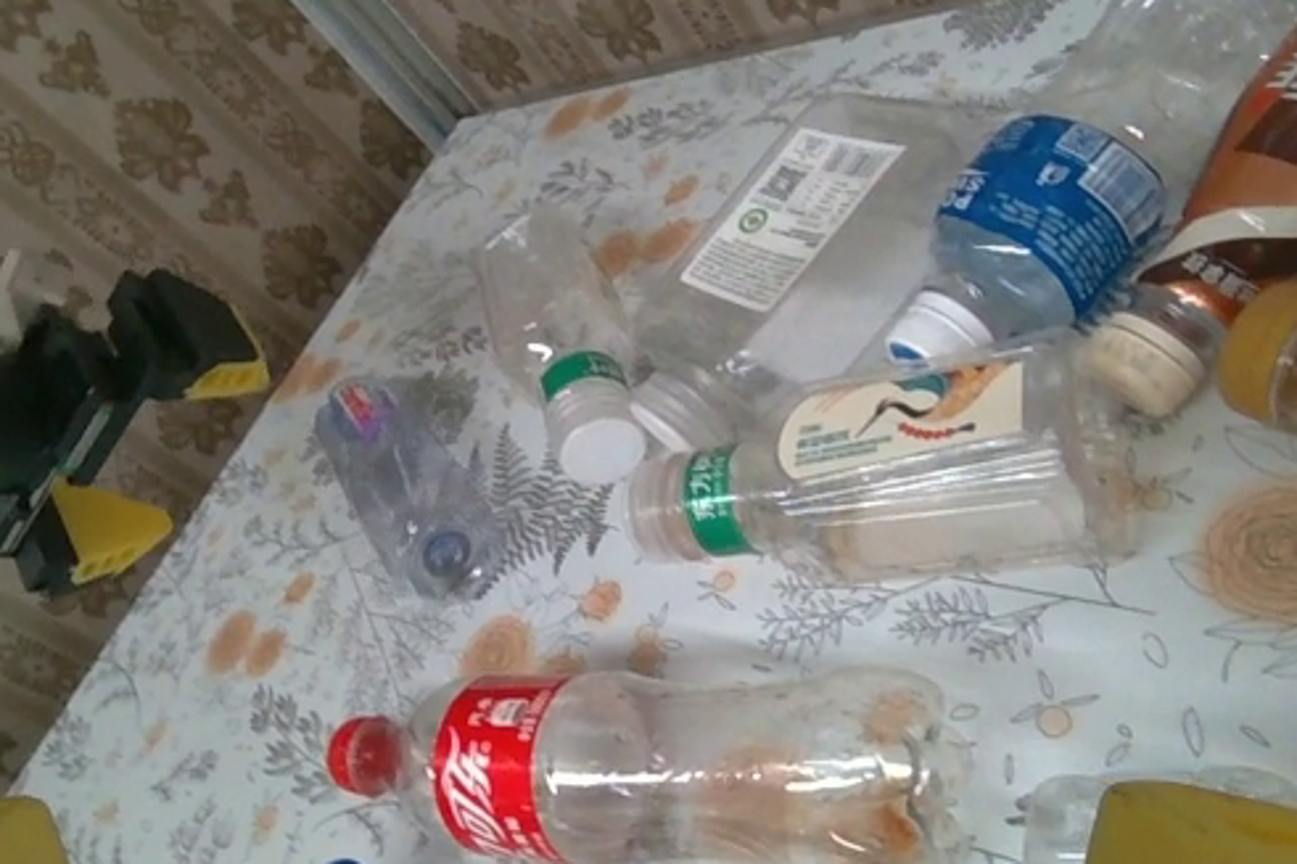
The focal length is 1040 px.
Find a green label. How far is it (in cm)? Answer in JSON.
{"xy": [711, 513], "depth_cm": 35.8}
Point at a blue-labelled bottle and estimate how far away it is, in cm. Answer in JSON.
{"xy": [1042, 228], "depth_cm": 32.6}
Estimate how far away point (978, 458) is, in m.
0.288
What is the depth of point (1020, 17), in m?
0.475
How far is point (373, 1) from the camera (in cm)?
79.8
